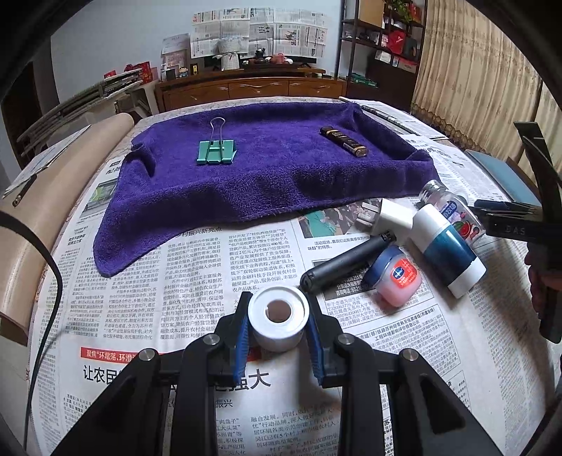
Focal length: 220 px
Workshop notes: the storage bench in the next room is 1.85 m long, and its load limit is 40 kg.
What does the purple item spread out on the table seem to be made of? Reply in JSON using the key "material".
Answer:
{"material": "terry cloth fabric"}
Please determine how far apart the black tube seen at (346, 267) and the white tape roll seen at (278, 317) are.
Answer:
5.5cm
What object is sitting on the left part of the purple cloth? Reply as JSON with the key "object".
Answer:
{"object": "binder clip"}
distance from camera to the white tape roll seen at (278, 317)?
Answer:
10.2cm
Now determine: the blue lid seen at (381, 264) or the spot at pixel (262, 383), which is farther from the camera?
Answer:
The blue lid seen at (381, 264)
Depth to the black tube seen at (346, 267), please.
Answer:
12.9cm
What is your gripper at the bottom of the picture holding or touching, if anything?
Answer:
My gripper has a small white roll with a hole in its middle between its fingertips.
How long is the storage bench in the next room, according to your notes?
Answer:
The storage bench in the next room is 1.85 m long.
